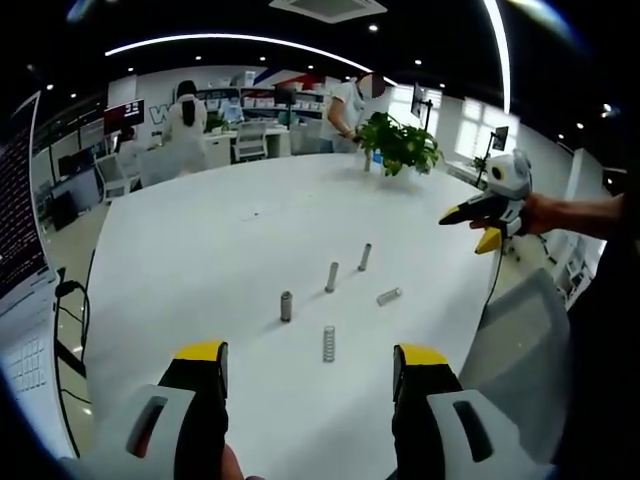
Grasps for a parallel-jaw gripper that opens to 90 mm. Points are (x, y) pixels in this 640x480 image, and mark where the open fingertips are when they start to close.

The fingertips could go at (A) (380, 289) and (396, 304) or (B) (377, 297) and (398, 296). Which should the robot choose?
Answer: A

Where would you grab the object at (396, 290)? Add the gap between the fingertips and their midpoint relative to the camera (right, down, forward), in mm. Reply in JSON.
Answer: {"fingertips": [[381, 286], [398, 307]], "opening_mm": 55, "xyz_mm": [130, 82, 351]}

